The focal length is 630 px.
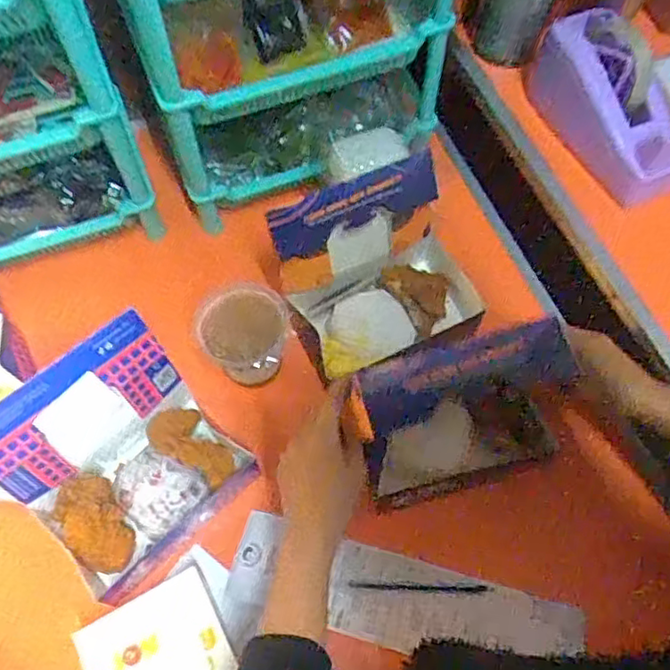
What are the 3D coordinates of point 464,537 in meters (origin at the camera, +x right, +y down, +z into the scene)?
(0.121, 0.189, 0.589)

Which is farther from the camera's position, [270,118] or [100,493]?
[270,118]

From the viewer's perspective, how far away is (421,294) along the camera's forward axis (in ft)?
2.27

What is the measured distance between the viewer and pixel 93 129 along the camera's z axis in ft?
1.95

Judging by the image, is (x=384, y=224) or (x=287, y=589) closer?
(x=287, y=589)

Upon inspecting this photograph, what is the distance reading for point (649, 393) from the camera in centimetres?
54.2

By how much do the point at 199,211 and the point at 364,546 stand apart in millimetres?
433

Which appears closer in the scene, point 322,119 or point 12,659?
point 12,659

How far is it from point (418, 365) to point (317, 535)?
190mm

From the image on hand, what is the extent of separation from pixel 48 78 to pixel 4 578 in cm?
48.4

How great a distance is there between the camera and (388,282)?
2.228ft

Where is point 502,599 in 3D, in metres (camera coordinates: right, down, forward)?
(0.151, 0.239, 0.572)

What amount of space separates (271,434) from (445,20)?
1.604 feet

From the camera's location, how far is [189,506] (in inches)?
22.43

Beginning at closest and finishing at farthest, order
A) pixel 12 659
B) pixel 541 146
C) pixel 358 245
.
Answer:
1. pixel 12 659
2. pixel 358 245
3. pixel 541 146

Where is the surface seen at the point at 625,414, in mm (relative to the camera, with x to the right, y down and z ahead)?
(253, 70, 551)

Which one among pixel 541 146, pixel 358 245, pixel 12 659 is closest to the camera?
pixel 12 659

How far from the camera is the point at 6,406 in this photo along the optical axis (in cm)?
50.1

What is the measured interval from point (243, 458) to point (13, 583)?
23.6cm

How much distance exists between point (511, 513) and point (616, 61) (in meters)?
0.47

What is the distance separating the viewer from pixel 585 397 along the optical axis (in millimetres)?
553

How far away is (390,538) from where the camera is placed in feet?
1.95

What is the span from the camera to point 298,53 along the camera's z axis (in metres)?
0.73
